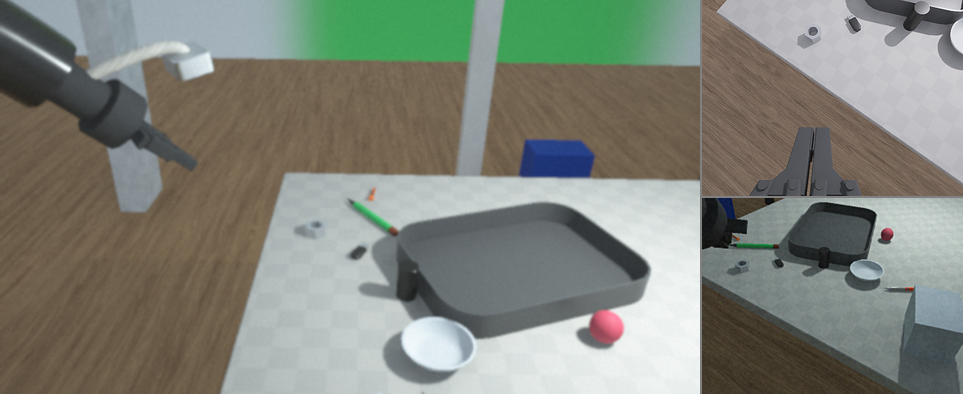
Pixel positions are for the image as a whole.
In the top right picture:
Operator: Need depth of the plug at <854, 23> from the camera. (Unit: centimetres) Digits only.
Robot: 32.9
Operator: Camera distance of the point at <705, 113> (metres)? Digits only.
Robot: 1.145
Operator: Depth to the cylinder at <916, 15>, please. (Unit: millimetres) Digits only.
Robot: 287
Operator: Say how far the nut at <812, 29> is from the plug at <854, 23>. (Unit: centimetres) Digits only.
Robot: 9.0
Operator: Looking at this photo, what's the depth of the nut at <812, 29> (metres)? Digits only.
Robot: 0.332
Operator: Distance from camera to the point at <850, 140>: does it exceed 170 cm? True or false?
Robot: False.
